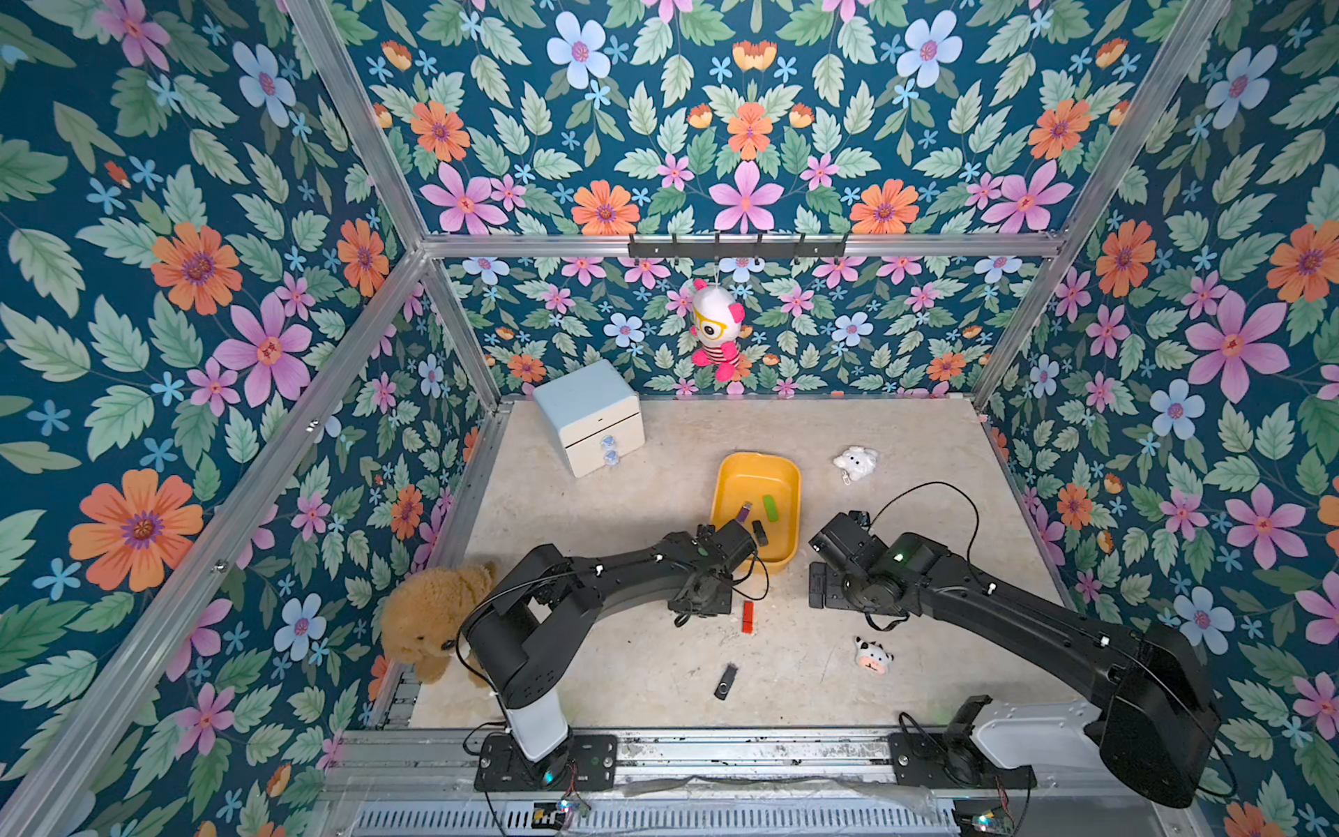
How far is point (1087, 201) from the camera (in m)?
0.885
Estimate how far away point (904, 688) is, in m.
0.824
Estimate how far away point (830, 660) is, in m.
0.848
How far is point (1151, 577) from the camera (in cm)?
80.4
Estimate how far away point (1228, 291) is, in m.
0.673
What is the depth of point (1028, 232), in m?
0.945
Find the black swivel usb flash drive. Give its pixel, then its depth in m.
(722, 689), 0.811 m
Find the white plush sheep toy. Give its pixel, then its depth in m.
(858, 464), 1.065 m
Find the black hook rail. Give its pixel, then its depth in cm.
(674, 249), 93.6 cm
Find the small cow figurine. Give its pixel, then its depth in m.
(871, 655), 0.826 m
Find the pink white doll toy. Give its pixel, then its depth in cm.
(718, 315), 98.3 cm
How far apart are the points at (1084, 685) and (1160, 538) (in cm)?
49.7
